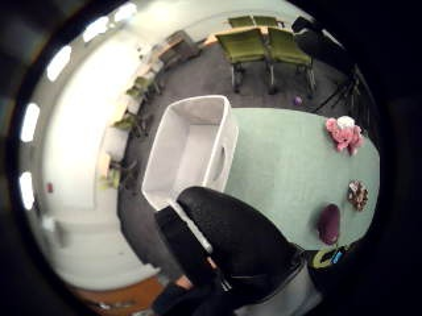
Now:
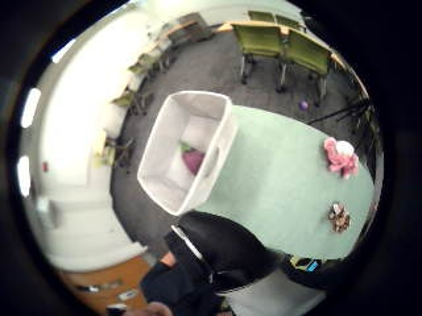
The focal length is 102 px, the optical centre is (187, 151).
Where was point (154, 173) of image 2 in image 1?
[160, 185]
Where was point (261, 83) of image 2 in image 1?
[253, 89]
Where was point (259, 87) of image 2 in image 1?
[251, 93]
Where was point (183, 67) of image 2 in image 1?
[178, 86]
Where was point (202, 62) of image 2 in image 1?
[195, 78]
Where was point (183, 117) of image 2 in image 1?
[184, 128]
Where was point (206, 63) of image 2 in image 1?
[199, 79]
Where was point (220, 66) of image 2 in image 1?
[213, 79]
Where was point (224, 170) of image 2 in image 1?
[233, 173]
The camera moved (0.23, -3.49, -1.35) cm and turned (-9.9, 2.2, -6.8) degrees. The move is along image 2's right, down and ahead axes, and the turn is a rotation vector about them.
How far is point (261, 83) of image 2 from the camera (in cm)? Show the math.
Same point in image 1: (253, 89)
Lens distortion: too large to triangulate
Depth by eye ~ 96.7 cm
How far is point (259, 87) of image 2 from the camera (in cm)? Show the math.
Same point in image 1: (251, 93)
Lens distortion: too large to triangulate
Depth by eye ~ 98.1 cm
